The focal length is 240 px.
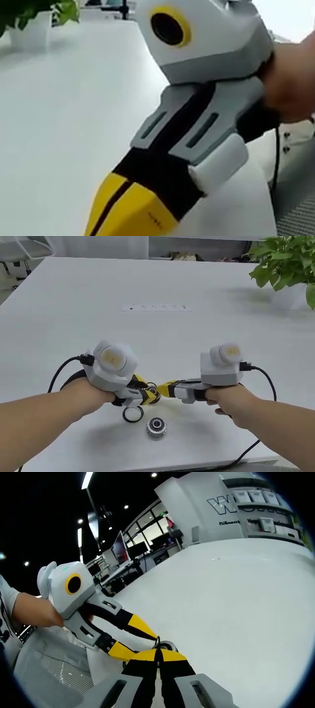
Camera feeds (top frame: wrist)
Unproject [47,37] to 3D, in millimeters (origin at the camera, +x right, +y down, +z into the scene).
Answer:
(-341, -283, 717)

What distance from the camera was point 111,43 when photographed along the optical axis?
83.3 centimetres

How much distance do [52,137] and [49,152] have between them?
0.03m

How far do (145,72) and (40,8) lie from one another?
391mm

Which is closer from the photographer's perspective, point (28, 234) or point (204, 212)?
point (28, 234)

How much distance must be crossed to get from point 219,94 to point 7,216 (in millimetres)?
184

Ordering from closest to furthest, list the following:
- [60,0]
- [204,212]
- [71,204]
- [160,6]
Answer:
[160,6] < [71,204] < [204,212] < [60,0]

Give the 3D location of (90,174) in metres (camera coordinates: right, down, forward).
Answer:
(-0.064, 0.055, 0.224)

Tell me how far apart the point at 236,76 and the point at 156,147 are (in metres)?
0.07

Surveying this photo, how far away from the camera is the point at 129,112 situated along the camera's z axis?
353mm

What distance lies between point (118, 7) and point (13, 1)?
1.49 m

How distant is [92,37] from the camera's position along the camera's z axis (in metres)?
0.92

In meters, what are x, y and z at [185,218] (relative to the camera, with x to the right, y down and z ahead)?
(0.028, 0.085, 0.198)

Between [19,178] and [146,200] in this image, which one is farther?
[19,178]

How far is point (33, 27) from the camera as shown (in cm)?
65.0

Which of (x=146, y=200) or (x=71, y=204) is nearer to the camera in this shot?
(x=146, y=200)

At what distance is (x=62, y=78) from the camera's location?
457mm

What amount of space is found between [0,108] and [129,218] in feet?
1.05

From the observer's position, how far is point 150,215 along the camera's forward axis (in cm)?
10.9

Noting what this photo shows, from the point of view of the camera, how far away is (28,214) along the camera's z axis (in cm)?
16.6

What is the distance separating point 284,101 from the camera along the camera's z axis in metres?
0.16

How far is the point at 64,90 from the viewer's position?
0.40 metres

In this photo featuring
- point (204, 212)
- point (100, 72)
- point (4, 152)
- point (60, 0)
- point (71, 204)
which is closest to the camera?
point (71, 204)
